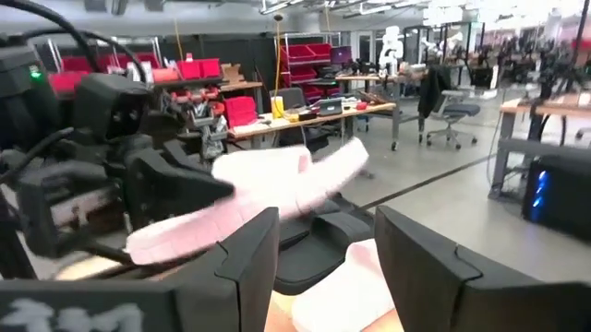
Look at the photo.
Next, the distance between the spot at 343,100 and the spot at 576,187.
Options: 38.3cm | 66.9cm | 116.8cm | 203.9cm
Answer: 203.9cm
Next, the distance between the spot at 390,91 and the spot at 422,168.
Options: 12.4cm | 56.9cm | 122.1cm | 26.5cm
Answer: 122.1cm
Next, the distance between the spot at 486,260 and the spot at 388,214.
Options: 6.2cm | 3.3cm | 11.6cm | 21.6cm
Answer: 3.3cm
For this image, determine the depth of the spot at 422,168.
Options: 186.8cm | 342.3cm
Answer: 342.3cm
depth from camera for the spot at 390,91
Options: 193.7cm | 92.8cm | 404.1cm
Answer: 404.1cm
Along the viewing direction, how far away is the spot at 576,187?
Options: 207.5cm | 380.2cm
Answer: 207.5cm
